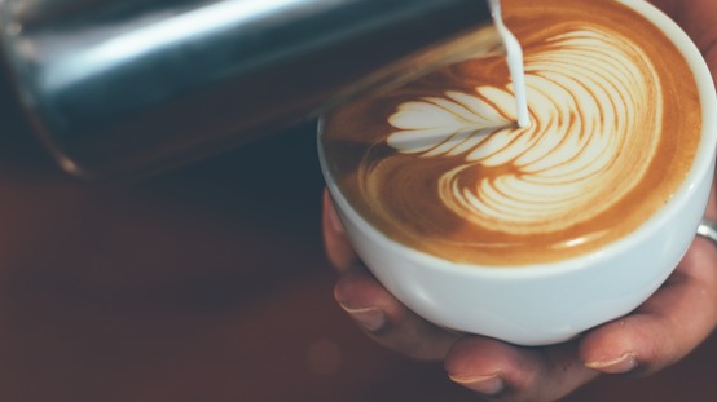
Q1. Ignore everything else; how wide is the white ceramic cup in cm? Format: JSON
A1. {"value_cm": 8.8}

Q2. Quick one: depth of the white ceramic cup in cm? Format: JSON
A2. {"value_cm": 32.5}

